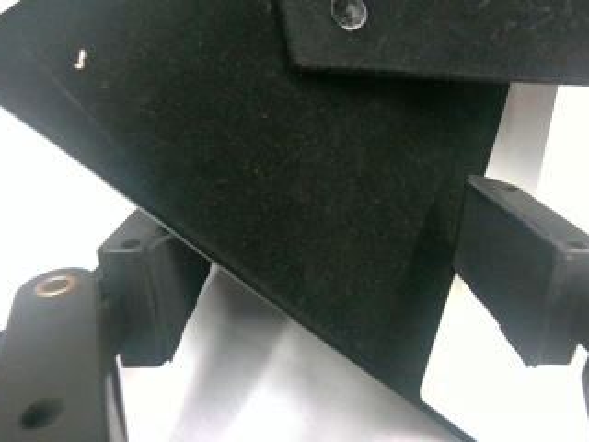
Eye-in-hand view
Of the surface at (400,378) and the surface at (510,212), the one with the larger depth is the surface at (400,378).
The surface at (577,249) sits 65 millimeters from the camera.
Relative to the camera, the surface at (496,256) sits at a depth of 85 millimeters.
